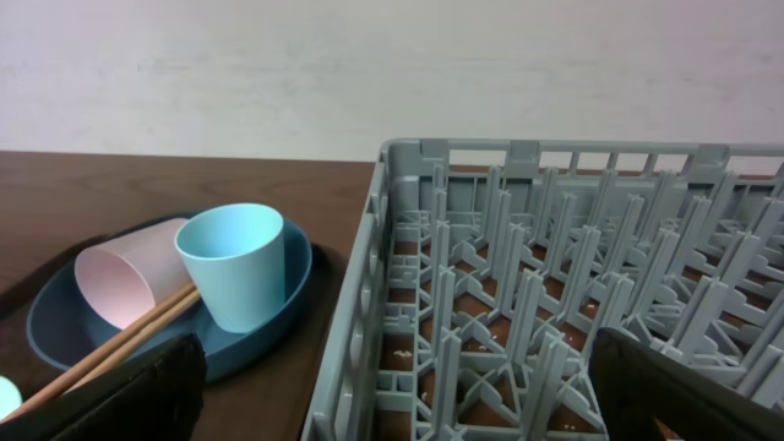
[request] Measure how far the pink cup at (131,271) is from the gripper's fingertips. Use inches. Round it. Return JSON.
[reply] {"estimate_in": 11}
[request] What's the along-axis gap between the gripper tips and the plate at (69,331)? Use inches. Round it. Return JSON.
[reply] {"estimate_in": 6}
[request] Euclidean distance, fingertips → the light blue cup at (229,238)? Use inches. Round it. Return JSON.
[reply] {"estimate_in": 10}
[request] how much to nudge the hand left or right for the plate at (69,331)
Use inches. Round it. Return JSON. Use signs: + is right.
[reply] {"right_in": -9}
